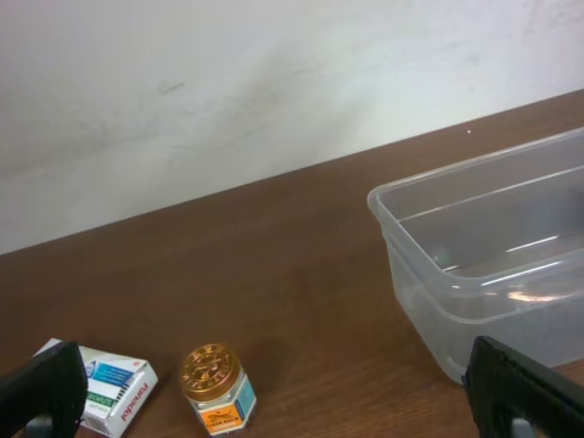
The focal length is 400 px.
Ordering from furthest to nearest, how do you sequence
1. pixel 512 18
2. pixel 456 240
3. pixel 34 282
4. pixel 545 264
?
pixel 512 18 → pixel 34 282 → pixel 456 240 → pixel 545 264

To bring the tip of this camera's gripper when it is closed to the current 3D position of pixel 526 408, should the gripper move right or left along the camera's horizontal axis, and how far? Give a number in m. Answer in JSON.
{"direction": "right", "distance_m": 0.048}

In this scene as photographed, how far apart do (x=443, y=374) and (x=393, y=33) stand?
1.574ft

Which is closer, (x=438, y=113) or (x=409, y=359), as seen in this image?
(x=409, y=359)

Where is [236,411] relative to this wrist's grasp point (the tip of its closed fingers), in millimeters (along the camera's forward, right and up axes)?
(164, -33, -94)

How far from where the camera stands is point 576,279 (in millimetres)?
216

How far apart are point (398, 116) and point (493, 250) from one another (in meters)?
0.334

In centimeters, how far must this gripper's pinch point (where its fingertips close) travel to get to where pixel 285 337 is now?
25.3

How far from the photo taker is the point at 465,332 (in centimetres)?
23.2

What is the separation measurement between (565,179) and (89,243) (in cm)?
58.3

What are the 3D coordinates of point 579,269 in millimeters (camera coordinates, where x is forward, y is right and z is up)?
(212, 153, -27)

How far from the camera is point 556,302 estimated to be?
0.733 ft

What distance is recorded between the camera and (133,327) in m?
0.391

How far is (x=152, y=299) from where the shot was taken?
0.423m

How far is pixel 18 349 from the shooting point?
1.308 feet

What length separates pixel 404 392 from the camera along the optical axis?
27.4 cm

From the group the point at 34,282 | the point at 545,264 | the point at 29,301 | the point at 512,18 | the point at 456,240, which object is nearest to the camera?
the point at 545,264

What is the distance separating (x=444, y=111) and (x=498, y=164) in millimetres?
358

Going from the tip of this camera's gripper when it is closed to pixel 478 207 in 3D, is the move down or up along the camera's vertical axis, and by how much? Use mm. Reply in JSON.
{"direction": "up", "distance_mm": 44}

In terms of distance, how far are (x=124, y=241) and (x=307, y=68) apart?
0.359 metres

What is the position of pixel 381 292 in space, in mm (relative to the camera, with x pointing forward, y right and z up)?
(361, 81, -67)

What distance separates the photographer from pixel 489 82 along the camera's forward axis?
63.6 cm

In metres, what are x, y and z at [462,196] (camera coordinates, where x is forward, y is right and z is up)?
(0.326, 0.139, 0.018)

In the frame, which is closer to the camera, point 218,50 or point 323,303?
point 323,303

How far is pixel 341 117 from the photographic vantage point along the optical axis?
0.614 metres

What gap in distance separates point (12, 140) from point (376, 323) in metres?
0.538
